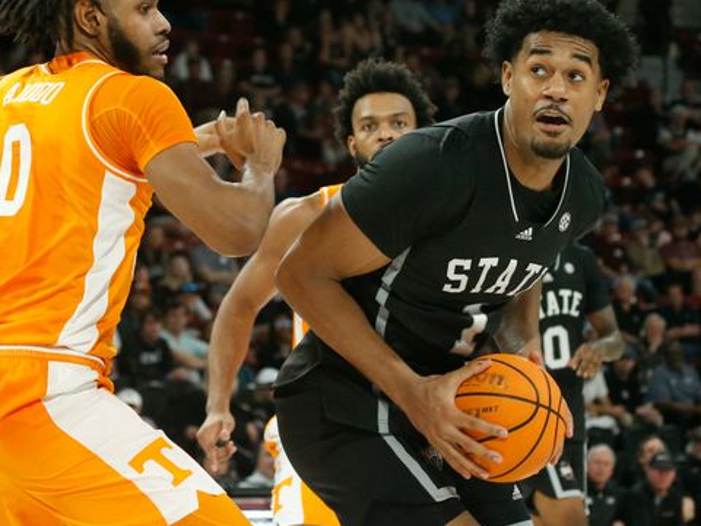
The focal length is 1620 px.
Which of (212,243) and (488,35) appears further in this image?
(488,35)

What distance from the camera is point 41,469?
3766 millimetres

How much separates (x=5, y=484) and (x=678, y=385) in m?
12.0

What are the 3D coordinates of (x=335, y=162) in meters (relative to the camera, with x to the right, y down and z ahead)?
(-0.17, -1.08, 17.53)

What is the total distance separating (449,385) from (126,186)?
936 mm

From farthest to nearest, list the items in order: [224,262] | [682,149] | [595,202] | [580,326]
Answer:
[682,149] > [224,262] > [580,326] > [595,202]

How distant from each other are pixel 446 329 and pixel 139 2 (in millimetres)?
1203

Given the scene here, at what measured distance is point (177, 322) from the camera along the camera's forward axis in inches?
515

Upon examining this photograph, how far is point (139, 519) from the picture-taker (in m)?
3.75

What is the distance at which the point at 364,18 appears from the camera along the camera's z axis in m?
20.5

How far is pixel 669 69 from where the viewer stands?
24018mm

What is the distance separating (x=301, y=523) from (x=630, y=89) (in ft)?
58.3

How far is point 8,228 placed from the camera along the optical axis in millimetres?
3876

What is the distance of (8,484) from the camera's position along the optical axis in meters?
3.87

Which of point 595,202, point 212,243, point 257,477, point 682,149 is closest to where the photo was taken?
point 212,243

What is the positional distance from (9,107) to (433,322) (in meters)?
1.27

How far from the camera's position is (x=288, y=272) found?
4.19 m

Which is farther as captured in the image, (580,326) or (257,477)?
(257,477)

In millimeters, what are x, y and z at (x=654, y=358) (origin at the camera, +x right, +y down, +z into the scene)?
(2879, 905, 15459)

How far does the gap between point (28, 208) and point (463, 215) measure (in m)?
1.11

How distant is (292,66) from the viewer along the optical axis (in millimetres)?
18764

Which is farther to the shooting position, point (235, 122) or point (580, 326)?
point (580, 326)

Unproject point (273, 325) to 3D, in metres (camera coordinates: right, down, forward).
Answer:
(-0.65, 0.53, 13.80)
